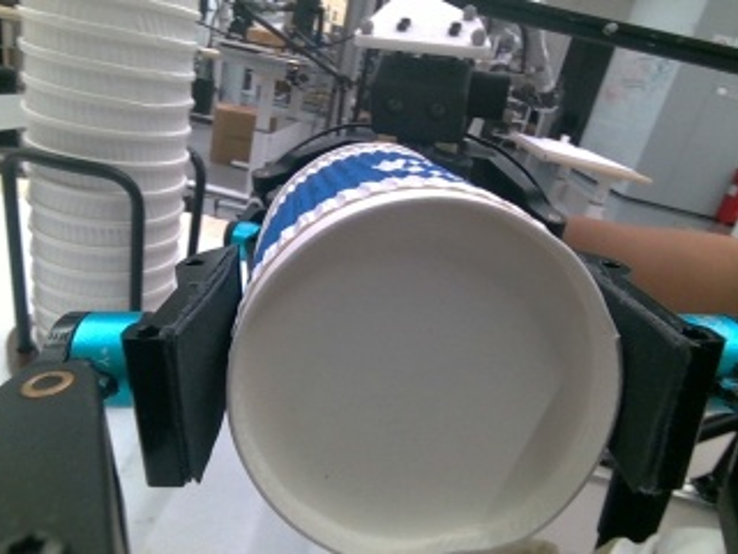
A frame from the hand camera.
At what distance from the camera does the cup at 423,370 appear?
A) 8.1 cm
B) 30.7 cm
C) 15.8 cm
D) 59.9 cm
A
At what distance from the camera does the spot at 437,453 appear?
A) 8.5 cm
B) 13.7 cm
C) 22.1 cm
A
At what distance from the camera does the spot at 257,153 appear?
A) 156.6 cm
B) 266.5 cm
B
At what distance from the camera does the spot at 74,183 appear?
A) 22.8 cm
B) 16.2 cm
A
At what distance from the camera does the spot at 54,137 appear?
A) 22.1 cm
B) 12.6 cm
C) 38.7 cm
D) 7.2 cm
A
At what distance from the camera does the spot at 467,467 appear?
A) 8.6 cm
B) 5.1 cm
A
